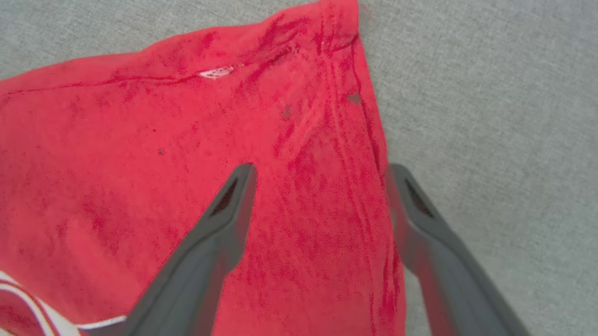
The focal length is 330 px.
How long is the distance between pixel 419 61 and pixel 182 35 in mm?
131

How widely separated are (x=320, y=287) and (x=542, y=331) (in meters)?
0.142

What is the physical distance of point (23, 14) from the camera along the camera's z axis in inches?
7.17

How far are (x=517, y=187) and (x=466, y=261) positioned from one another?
14.5 centimetres

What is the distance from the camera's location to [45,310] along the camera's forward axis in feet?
0.650

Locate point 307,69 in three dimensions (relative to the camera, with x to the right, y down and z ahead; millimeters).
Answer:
(5, -55, 176)

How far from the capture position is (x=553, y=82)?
18.0cm

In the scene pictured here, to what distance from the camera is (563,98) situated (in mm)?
181

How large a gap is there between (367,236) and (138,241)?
0.422ft

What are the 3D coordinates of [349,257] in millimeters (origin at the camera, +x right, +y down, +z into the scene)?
(29, 51, 185)

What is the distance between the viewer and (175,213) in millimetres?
185

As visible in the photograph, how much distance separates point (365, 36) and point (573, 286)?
0.199 meters

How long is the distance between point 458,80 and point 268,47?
0.110m

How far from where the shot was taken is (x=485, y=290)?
0.213 ft

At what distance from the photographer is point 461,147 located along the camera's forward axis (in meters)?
0.182

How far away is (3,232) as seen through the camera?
18.6cm

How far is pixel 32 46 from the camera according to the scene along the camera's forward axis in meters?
0.183

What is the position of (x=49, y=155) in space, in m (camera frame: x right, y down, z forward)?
(-0.141, -0.007, 0.185)
